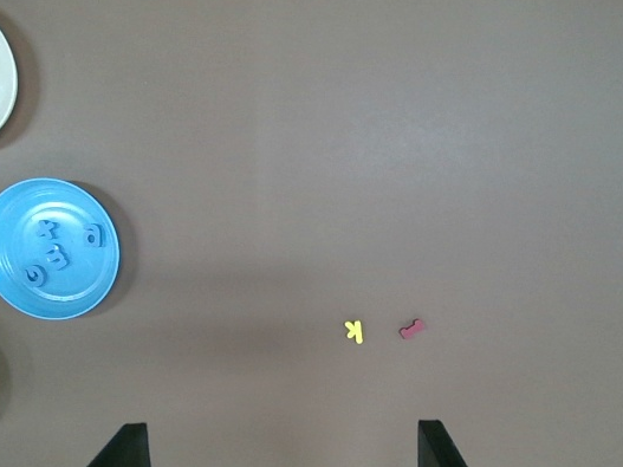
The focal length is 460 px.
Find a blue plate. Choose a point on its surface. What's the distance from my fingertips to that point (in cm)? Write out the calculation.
Where the fingertips would meet: pixel (283, 429), depth ≈ 16.4 cm
Blue plate: pixel (49, 242), depth ≈ 64.5 cm
Ahead = object depth - fingertip depth = 64.5 - 16.4 = 48.1 cm
Right of the fingertips ≈ -36.5 cm
Down from the fingertips ≈ -8.9 cm
Total distance = sqrt(ahead^2 + right^2 + down^2) = sqrt(48.1^2 + (-36.5)^2 + (-8.9)^2) = 61.0 cm
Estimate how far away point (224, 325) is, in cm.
66.3
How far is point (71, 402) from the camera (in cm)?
69.0
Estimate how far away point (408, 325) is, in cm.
65.2
